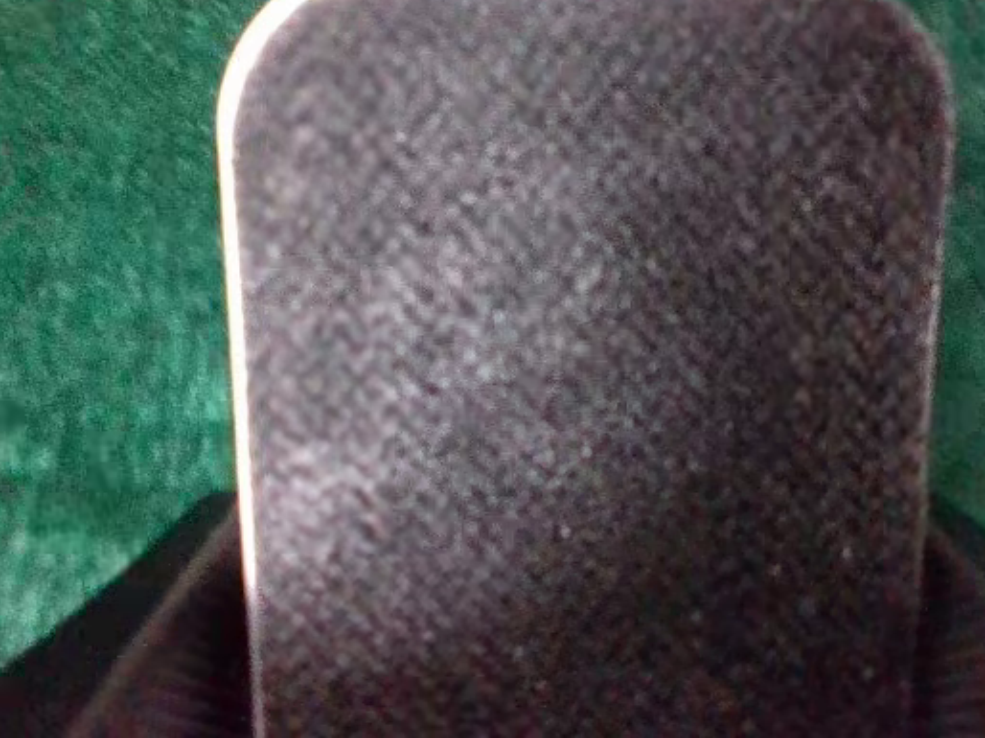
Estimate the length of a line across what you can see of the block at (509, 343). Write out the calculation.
Physical size ≈ 5.3 cm
Opposite edges: (232, 343), (934, 343)
Size in the image = 934 - 232 = 702 px
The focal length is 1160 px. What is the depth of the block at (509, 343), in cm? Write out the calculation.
Depth = focal length · physical size / size in the image = 1160 · 5.3 / 702 = 8.8 cm
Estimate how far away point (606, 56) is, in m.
0.084
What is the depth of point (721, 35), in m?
0.084
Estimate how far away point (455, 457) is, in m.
0.088
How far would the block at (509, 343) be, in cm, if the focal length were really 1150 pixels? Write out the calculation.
Depth = focal length · physical size / size in the image = 1150 · 5.3 / 702 = 8.7 cm
